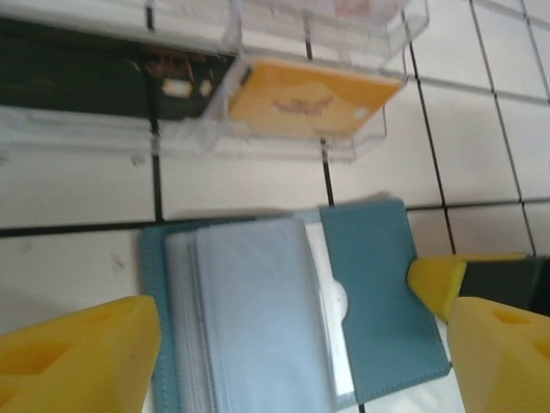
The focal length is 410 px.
| the yellow VIP card seen at <284, 99> forward distance from tips along the gripper's pointing direction (mm) | 128 |
| in-hand camera vertical offset from the gripper's centerline to the yellow VIP card seen at <284, 99> (mm; count up as positive) | +12 |
| the yellow VIP card seen at <284, 99> side-to-side offset from the gripper axis (mm; positive means right) | -9 |
